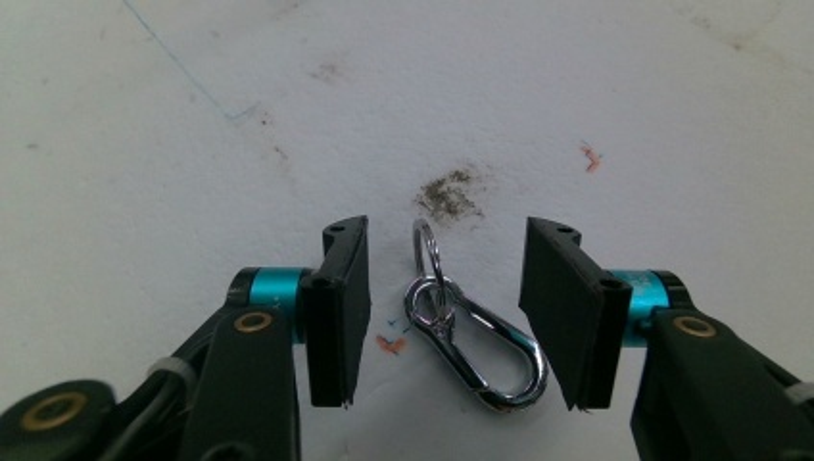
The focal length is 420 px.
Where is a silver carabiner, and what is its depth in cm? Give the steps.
Pixel: (436, 323)
Edge pixels: (419, 275), (535, 401)
Span in pixels = sqrt((535 - 419)^2 + (401 - 275)^2) = 171 px
True span: about 5.0 cm
Depth = focal length * true span / span in pixels = 420 * 5.0 / 171 = 12.3 cm
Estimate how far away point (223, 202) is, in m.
0.145
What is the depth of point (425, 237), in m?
0.139
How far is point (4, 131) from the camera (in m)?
0.156
